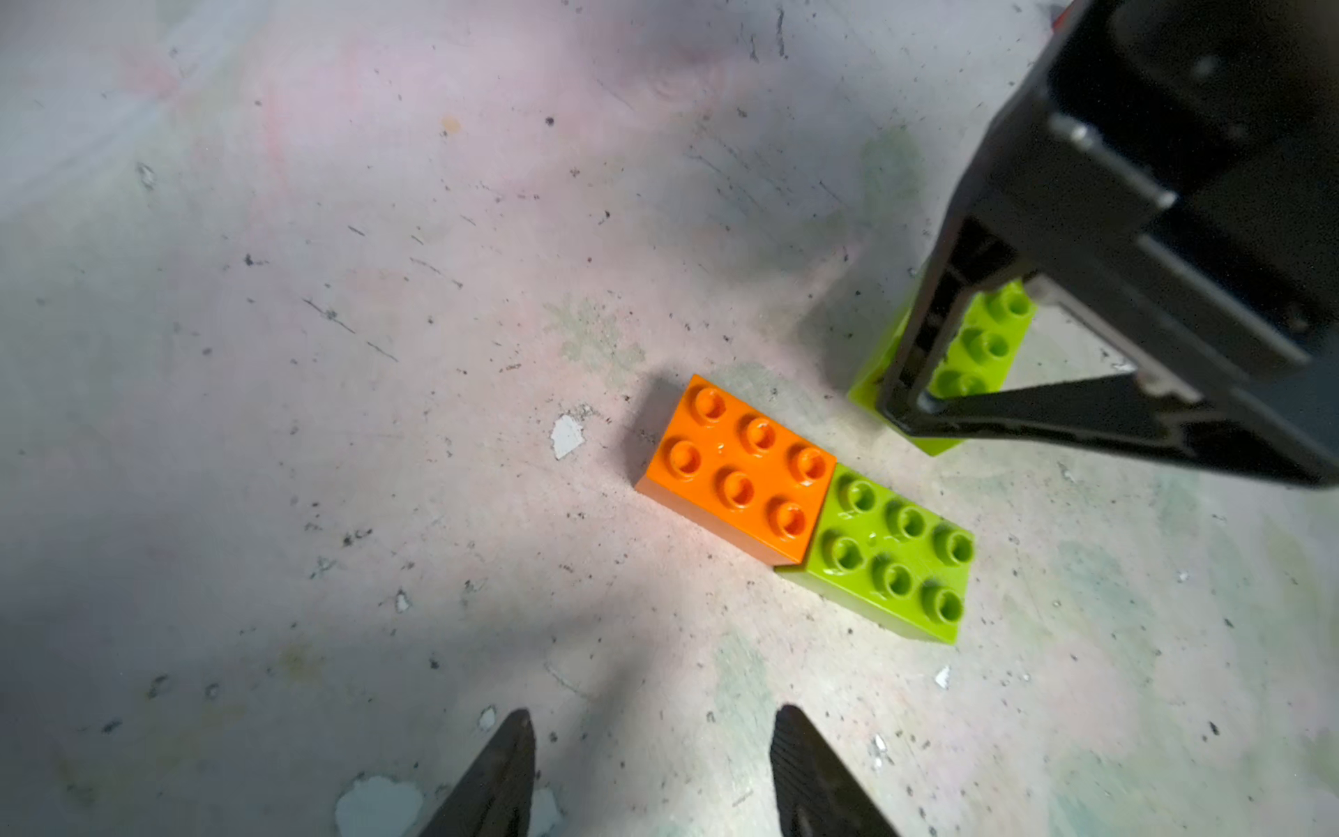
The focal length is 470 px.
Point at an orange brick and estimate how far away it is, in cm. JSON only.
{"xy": [732, 469], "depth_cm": 12.4}
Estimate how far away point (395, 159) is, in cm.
14.7
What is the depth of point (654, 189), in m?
0.163
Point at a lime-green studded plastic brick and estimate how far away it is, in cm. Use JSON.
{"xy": [890, 556], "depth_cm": 12.8}
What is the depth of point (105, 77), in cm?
13.6
